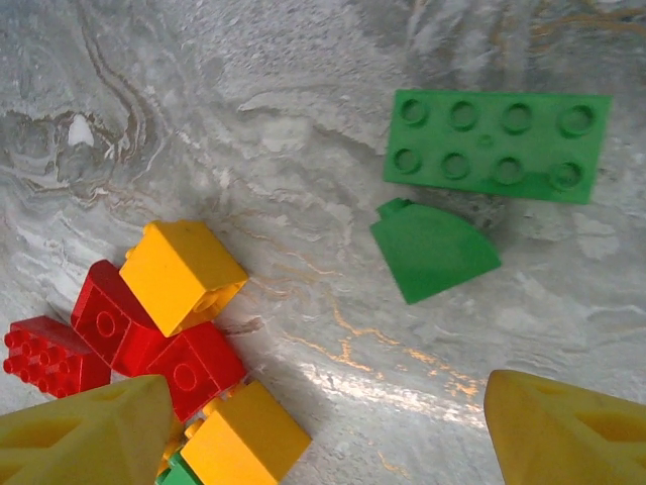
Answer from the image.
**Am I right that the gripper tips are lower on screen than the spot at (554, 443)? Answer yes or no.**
no

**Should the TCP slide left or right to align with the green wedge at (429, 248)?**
right

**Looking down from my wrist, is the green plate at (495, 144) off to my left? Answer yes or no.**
no

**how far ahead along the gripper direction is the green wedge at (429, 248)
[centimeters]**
about 4.0 centimeters

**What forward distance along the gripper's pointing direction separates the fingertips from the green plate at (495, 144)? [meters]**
about 0.055 meters

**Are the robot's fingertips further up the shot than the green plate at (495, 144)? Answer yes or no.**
no

